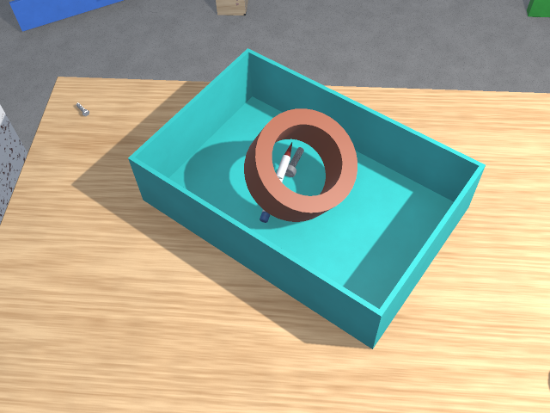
How far away does the spot at <367, 168> sit from the point where this was shot? [centimeters] Tell me briefly.
Answer:
The spot at <367, 168> sits 70.9 cm from the camera.
So how far is the spot at <408, 250> from the spot at <259, 100>? [centimeters] Use a full sentence.
Answer:
In the real scene, the spot at <408, 250> and the spot at <259, 100> are separated by 27.1 cm, point to point.
Based on this photo, what's the distance between the spot at <246, 110> and the bolt seen at <294, 163>? [centimeters] Use a full sentence.
Answer:
In the real scene, the spot at <246, 110> and the bolt seen at <294, 163> are separated by 10.9 cm, point to point.
Give me the range from the camera to the spot at <392, 251>. [centimeters] Use a full sentence.
Answer:
In this image, the depth of the spot at <392, 251> is roughly 64.6 cm.
Is distance camera to the bolt seen at <294, 163> smaller than 100 cm?
Answer:
yes
